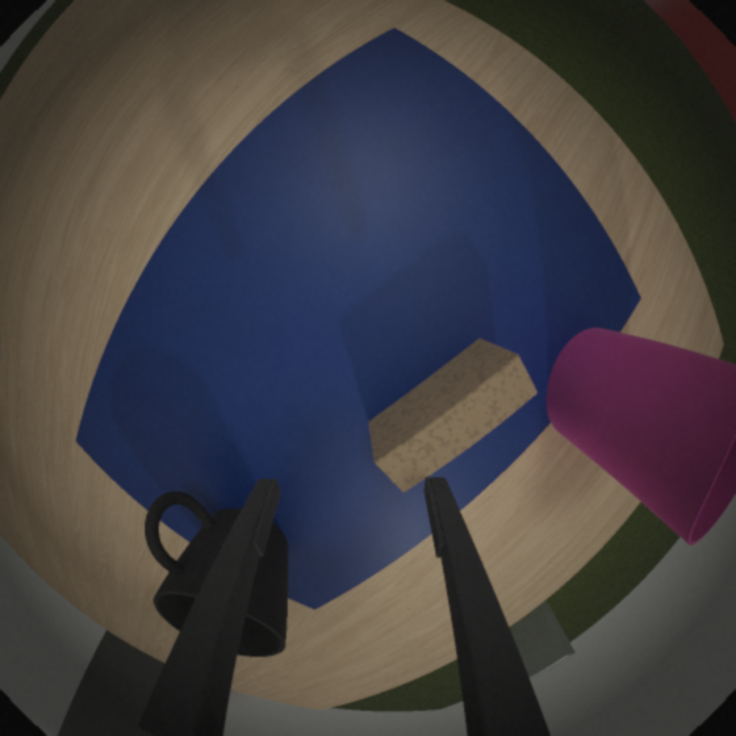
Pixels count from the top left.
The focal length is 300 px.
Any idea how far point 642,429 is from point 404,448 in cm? 13.1 cm
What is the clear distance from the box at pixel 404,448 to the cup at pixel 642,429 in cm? 4.8 cm
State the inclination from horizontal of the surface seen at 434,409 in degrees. 90°
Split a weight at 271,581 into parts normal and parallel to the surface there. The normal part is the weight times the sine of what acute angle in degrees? 5°
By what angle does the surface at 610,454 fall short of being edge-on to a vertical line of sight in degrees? 1°
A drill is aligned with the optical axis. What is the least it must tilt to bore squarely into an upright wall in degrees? 75°
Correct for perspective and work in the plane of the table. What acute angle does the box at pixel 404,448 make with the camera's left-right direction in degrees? 38°
